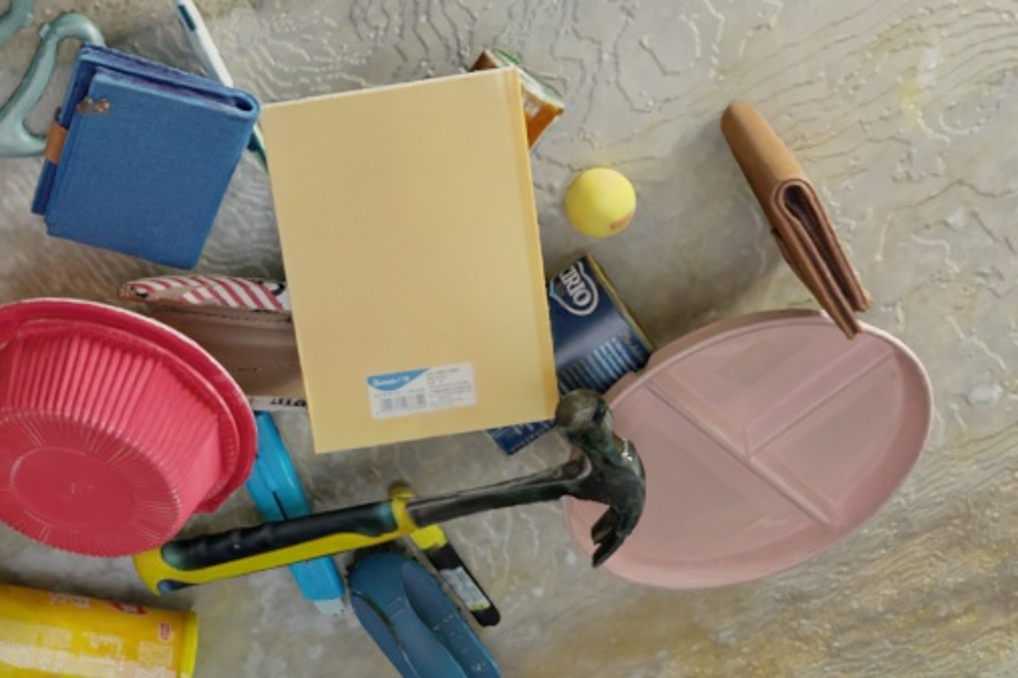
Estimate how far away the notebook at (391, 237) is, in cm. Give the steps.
Edge pixels: (386, 85), (442, 437)
Physical size ≈ 20.0 cm
Size in the image = √((442 - 386)² + (437 - 85)²) = 356 px
Focal length ≈ 1850 px
Depth = focal length · physical size / size in the image = 1850 · 20.0 / 356 = 103.9 cm
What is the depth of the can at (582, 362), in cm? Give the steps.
Edge pixels: (490, 434), (643, 329)
Physical size ≈ 11.0 cm
Size in the image = √((643 - 490)² + (434 - 329)²) = 186 px
Depth = focal length · physical size / size in the image = 1850 · 11.0 / 186 = 109.4 cm
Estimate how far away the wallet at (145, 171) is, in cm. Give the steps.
Edge pixels: (171, 67), (116, 253)
Physical size ≈ 10.9 cm
Size in the image = √((171 - 116)² + (253 - 67)²) = 194 px
Depth = focal length · physical size / size in the image = 1850 · 10.9 / 194 = 103.9 cm
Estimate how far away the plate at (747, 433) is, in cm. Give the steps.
Edge pixels: (611, 424), (931, 424)
Physical size ≈ 19.2 cm
Size in the image = 931 - 611 = 320 px
Depth = focal length · physical size / size in the image = 1850 · 19.2 / 320 = 111.0 cm
